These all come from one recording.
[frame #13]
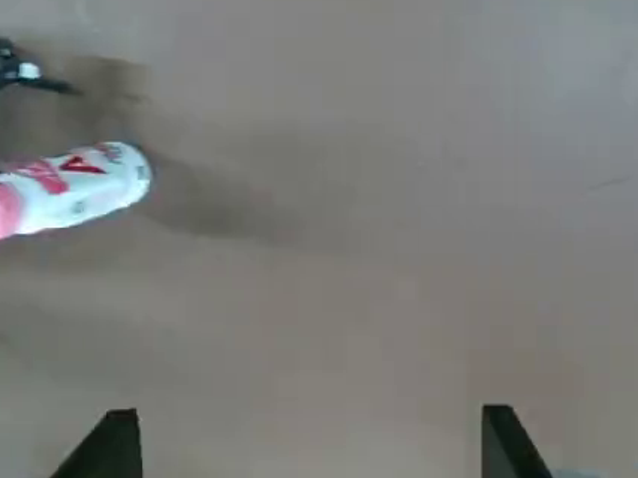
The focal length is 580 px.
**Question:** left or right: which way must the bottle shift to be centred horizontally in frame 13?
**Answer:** Right.

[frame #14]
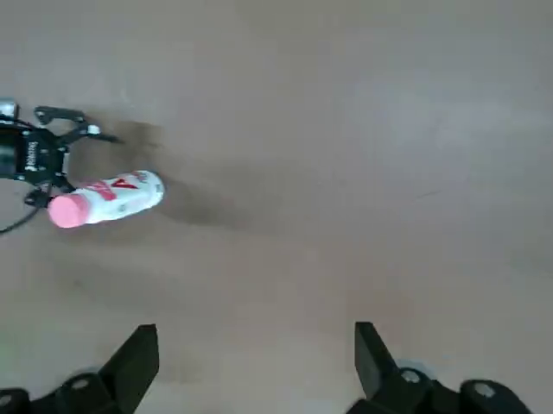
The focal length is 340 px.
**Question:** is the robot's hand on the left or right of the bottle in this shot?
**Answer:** Right.

